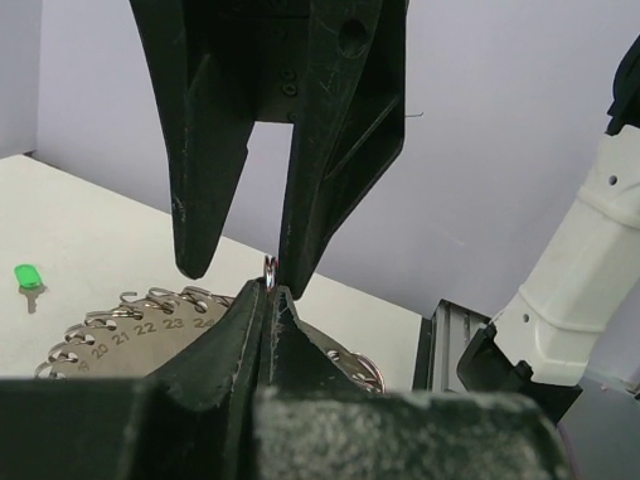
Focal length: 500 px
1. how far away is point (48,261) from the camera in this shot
571 millimeters
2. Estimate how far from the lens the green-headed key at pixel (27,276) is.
530 millimeters
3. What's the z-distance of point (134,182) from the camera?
812 millimeters
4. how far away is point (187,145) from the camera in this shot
155 millimeters
